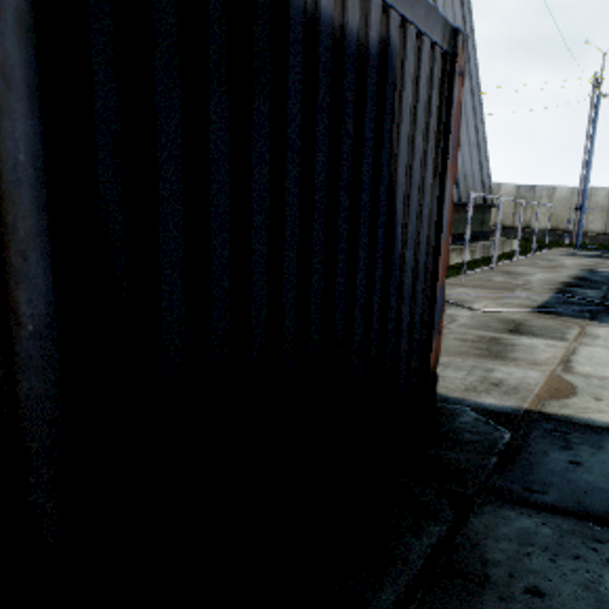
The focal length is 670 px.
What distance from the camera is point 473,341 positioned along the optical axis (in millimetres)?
9292

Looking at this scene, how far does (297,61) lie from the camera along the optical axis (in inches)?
123

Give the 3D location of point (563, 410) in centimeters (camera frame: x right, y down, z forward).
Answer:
(246, 101, 607)

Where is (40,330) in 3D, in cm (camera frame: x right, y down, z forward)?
(-73, 9, 197)

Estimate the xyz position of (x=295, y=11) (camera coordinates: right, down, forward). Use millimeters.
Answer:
(-18, -1213, 3078)

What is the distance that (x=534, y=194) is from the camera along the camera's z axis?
4593cm

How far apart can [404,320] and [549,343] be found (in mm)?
5321

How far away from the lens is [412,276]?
4902 mm

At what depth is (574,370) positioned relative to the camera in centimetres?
772

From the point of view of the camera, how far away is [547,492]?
13.8 ft

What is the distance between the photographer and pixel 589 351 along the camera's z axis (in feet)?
29.1

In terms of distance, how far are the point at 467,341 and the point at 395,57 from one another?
575 cm

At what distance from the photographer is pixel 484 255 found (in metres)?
26.8

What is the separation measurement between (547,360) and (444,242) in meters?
3.69

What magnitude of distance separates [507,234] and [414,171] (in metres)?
44.6

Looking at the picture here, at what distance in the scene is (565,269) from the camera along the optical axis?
22376mm

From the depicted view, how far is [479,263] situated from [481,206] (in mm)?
6343
